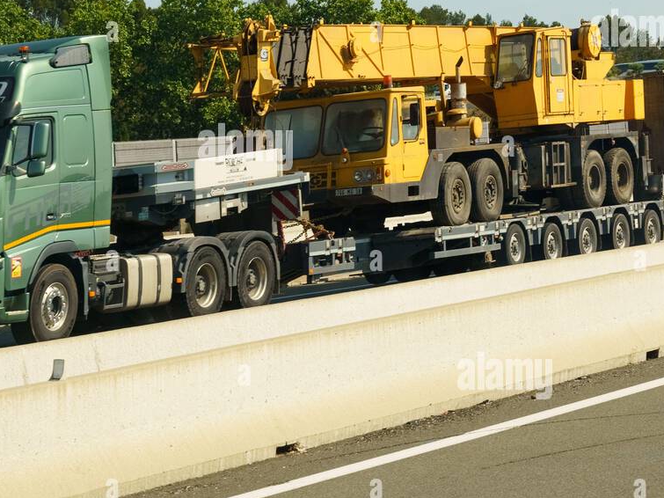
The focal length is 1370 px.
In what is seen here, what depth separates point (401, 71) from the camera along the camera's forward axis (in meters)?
21.9

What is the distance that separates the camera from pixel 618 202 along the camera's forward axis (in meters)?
26.9

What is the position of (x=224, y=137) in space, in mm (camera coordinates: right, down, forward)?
(-1637, -1698, 20900)

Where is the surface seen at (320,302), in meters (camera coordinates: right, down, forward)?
(-0.11, 0.51, 13.13)

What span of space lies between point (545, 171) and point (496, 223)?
225 centimetres

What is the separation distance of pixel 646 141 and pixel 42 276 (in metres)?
15.8

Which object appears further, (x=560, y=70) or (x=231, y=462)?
(x=560, y=70)

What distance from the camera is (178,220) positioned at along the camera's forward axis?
59.7 feet

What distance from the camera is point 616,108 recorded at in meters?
26.8

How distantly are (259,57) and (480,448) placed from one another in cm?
1159

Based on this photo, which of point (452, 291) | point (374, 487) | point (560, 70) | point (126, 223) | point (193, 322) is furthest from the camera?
point (560, 70)

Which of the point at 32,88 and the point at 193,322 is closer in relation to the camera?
the point at 193,322

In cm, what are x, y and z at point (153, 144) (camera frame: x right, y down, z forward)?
(-428, -250, 3272)

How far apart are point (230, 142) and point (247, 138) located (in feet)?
1.20

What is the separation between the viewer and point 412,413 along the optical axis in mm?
10760

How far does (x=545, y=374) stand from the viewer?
1219cm

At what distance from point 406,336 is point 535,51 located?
14.0 meters

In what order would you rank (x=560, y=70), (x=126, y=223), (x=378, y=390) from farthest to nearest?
(x=560, y=70) → (x=126, y=223) → (x=378, y=390)

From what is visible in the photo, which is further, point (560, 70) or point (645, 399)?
point (560, 70)

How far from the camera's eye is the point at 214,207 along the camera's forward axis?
18.6 metres

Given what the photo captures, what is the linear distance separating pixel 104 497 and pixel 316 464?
1582mm

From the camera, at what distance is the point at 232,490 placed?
8497 millimetres

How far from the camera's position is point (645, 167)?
2752 centimetres
